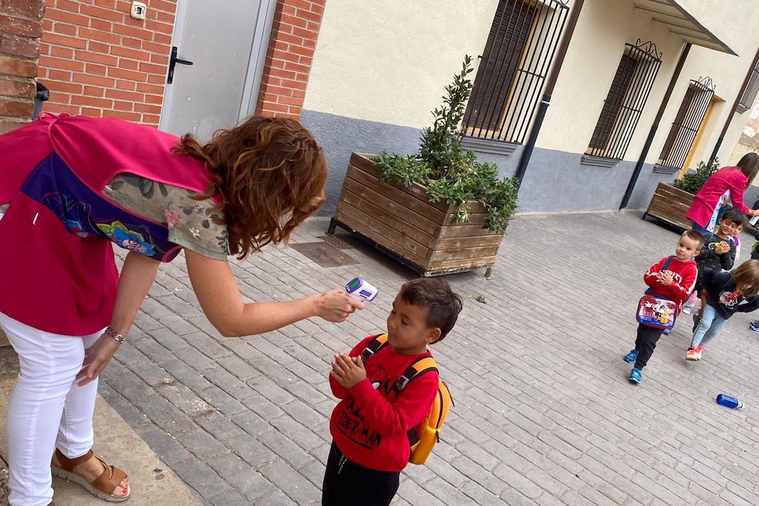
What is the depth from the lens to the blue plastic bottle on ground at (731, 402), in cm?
563.7
